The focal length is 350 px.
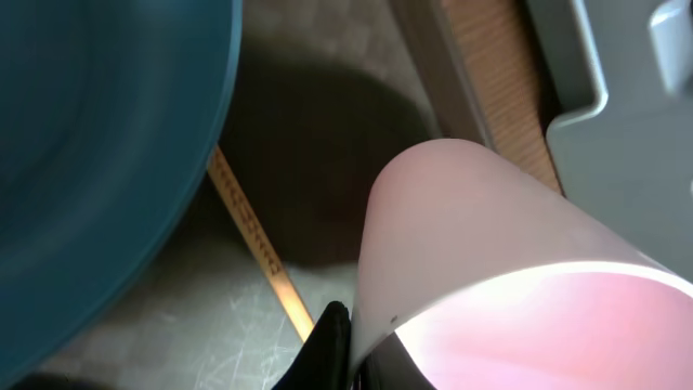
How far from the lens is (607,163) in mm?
172

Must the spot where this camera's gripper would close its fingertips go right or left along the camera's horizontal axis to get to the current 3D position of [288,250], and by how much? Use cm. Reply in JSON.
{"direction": "left", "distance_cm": 2.3}

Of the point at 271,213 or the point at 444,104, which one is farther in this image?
the point at 444,104

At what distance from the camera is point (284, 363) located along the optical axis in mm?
140

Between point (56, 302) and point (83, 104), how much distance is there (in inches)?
2.42

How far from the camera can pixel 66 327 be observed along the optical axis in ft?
0.239

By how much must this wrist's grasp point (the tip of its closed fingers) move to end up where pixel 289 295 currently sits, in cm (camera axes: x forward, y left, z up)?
(4.4, 2.3, -0.6)

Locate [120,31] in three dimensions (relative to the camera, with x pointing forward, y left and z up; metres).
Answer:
(0.107, 0.070, 0.050)

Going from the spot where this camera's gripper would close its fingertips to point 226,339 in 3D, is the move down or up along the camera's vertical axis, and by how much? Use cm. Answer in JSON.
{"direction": "down", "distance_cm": 2.0}

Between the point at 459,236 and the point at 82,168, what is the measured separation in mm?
109

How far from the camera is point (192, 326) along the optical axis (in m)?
0.127

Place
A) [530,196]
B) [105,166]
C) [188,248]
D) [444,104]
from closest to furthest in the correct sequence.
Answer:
[530,196] < [105,166] < [188,248] < [444,104]

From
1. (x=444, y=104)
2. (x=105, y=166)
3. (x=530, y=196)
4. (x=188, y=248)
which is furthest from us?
(x=444, y=104)

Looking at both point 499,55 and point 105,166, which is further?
point 499,55

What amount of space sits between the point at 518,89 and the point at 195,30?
0.526 ft

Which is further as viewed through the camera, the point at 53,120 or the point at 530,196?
the point at 53,120

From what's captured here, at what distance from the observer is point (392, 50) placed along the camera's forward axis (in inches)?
6.12

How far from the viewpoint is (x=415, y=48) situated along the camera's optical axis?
0.160 meters

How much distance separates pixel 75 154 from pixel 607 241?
0.460ft

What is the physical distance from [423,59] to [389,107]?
0.101ft

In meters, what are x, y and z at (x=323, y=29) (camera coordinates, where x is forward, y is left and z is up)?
(0.144, 0.011, 0.068)

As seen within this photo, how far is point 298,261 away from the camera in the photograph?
141 mm

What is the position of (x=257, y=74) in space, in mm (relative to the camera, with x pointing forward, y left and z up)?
(135, 35, 47)

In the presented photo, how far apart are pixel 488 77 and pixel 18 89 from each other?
187 mm

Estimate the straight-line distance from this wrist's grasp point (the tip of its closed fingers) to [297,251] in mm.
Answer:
51

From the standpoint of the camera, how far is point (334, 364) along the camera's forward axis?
0.205ft

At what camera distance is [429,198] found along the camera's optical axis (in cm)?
9.1
